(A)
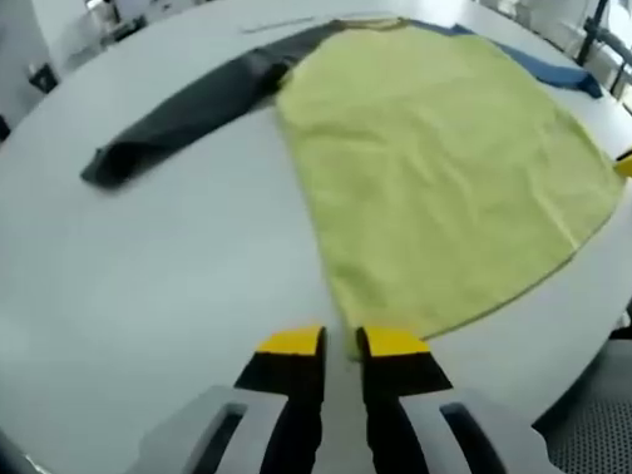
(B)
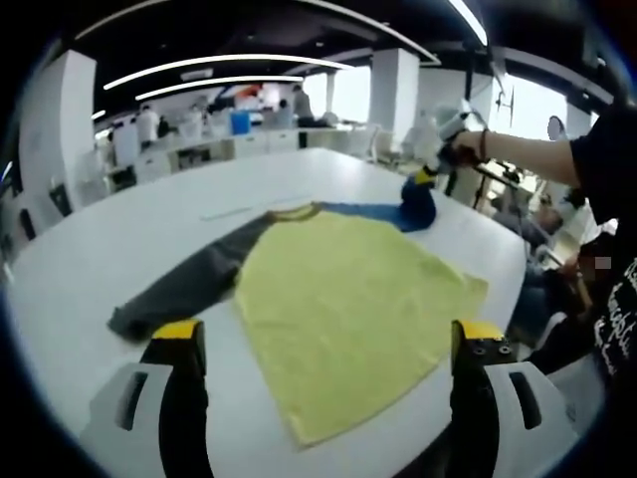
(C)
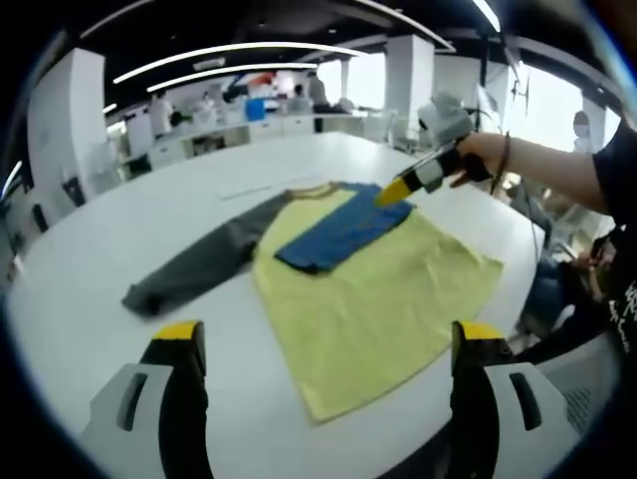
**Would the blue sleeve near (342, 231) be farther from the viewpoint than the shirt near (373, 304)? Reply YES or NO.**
YES

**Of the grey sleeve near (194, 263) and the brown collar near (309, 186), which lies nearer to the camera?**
The grey sleeve.

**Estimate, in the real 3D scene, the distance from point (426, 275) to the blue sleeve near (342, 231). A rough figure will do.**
It's about 16 centimetres.

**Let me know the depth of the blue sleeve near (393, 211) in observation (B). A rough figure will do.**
Around 52 centimetres.

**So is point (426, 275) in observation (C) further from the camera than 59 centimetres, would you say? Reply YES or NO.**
NO

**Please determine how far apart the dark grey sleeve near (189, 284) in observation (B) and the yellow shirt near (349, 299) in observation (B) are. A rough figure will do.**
Somewhere around 25 centimetres.

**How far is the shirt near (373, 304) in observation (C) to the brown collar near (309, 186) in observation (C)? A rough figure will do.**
roughly 35 centimetres

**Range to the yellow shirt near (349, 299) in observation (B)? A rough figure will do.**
The depth is 28 centimetres.

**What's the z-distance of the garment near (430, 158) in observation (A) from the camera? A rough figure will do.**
The camera is 17 centimetres from the garment near (430, 158) in observation (A).

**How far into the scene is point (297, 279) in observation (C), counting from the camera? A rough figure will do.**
28 centimetres.

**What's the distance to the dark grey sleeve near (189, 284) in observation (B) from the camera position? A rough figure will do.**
Around 27 centimetres.

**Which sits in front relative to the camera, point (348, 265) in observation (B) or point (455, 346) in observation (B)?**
That's point (455, 346) in observation (B).

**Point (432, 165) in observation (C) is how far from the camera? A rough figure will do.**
25 centimetres from the camera.

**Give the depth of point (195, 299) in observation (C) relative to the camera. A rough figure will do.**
24 centimetres, roughly.

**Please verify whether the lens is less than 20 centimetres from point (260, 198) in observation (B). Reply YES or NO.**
NO

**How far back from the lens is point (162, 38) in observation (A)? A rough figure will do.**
I'd estimate 43 centimetres.

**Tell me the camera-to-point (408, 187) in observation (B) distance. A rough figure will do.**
46 centimetres, roughly.

